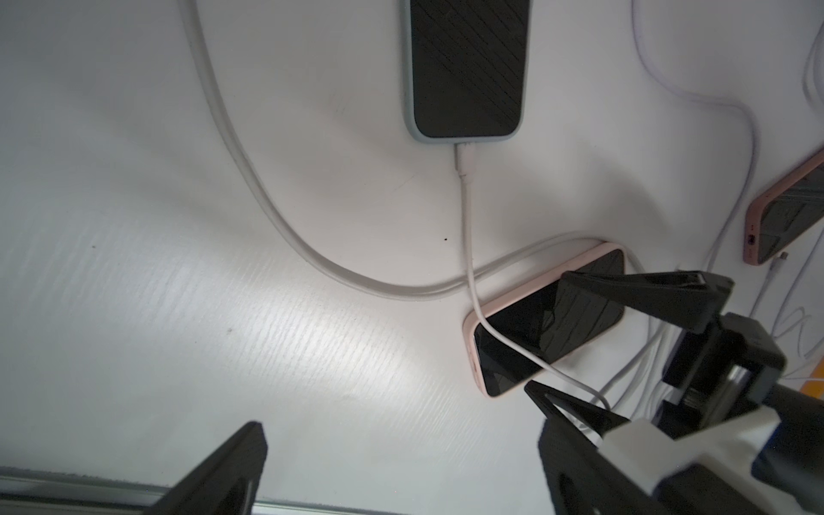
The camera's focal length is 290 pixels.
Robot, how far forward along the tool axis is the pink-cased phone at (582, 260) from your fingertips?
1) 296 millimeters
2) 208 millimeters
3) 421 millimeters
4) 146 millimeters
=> 4) 146 millimeters
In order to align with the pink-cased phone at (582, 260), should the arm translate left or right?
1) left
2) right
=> 2) right
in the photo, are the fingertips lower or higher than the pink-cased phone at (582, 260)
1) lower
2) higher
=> 1) lower
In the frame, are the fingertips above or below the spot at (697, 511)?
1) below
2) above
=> 2) above
